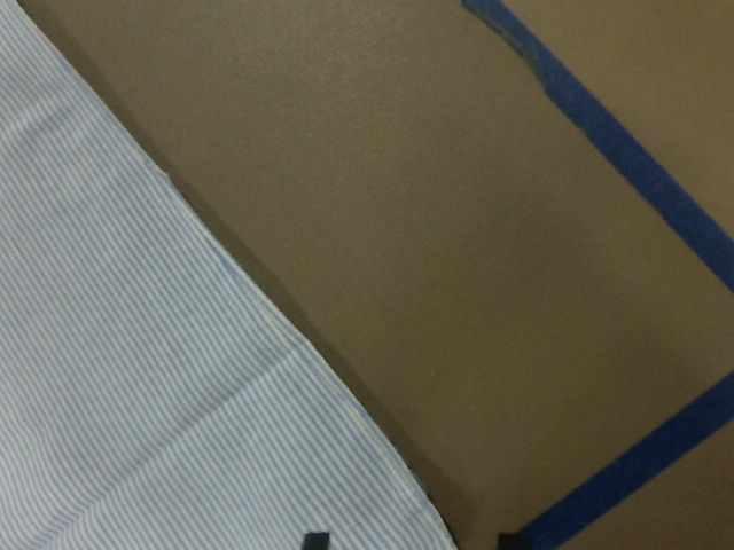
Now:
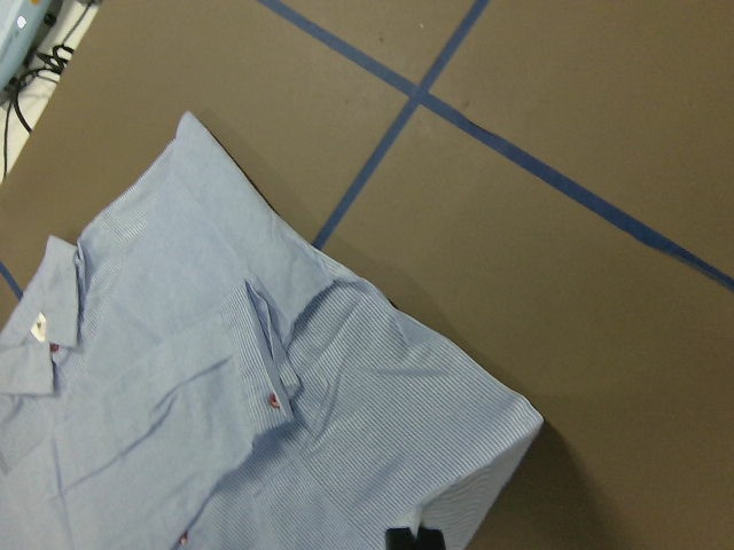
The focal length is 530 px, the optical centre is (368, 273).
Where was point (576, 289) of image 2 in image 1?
out of view
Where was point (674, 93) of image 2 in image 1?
out of view
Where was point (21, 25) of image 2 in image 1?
out of view
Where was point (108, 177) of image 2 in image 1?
out of view
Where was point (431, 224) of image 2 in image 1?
out of view
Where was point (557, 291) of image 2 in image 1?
out of view
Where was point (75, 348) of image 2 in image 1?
out of view
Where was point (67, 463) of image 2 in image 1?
out of view
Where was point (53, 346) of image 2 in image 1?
out of view
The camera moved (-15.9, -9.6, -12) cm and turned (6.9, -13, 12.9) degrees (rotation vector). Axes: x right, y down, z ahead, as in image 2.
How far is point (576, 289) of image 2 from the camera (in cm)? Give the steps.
Match in image 1: out of view, so can't triangulate
Depth ≈ 33.5 cm
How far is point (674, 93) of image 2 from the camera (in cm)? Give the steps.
Match in image 1: out of view, so can't triangulate
Depth ≈ 32.6 cm
